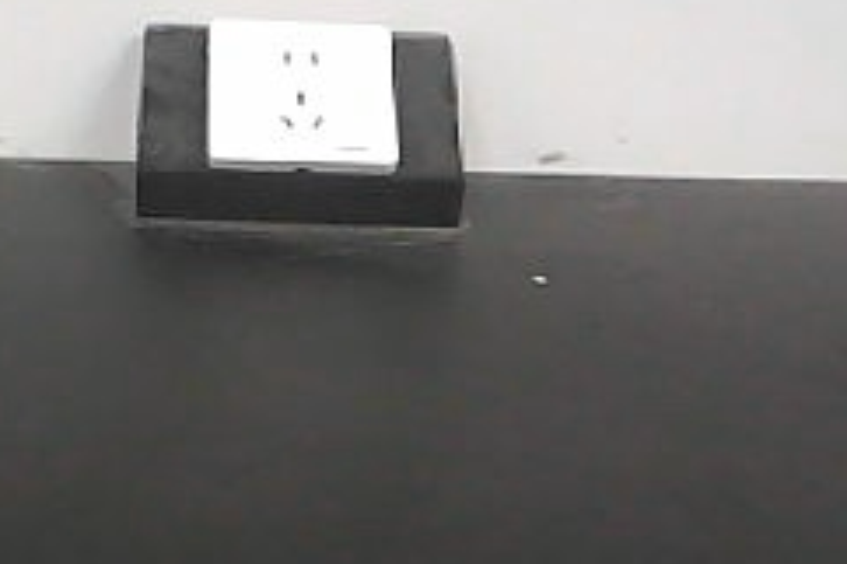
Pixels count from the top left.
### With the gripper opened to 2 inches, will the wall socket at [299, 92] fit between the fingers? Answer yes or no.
no

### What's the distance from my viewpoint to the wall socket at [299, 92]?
around 31.4 inches

